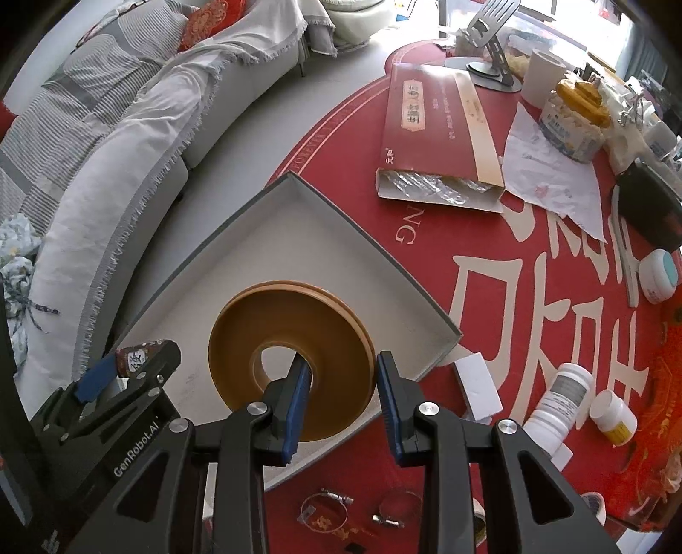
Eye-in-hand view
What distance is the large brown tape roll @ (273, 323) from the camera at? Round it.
11 cm
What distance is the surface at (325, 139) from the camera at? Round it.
28 cm
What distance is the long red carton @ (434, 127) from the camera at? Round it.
24 cm
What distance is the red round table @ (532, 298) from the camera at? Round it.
19 cm
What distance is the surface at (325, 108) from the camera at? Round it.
98 cm
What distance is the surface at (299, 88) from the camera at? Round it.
107 cm
